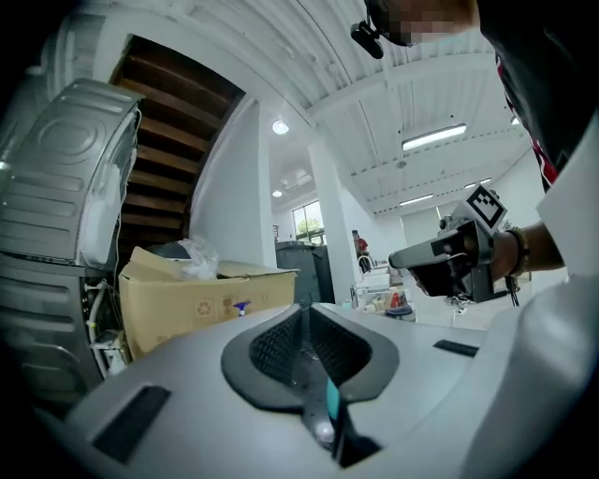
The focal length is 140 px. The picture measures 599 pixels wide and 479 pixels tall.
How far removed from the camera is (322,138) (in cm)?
165.6

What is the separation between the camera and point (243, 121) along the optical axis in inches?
45.93

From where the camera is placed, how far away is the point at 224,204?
3.657 feet

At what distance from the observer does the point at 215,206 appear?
1.23 meters

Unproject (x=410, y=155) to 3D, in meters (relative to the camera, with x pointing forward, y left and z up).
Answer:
(2.259, -2.289, 1.688)

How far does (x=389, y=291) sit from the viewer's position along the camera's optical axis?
89.8cm

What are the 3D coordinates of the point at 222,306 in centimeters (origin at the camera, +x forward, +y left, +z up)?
(31.3, 20.0, -17.9)

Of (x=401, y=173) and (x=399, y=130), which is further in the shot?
(x=401, y=173)

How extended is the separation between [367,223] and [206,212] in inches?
246.28

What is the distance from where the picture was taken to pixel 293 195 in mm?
6994

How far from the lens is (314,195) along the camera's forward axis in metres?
6.55

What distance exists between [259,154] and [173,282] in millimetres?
950

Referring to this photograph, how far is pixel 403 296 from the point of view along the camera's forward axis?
2.810ft

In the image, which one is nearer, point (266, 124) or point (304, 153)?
point (266, 124)

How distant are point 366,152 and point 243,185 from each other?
244.5cm

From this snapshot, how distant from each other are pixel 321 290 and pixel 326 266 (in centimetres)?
29.0

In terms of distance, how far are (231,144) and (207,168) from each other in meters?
0.66

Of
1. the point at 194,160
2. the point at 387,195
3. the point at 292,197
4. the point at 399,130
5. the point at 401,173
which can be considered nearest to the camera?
the point at 194,160

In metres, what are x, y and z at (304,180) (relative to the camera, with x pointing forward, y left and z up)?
(5.883, -0.179, 2.461)

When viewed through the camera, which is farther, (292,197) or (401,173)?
(292,197)

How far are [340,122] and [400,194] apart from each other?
3.74 m

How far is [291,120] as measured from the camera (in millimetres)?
1310

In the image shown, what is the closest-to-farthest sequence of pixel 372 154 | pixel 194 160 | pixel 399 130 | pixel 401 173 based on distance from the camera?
pixel 194 160
pixel 399 130
pixel 372 154
pixel 401 173
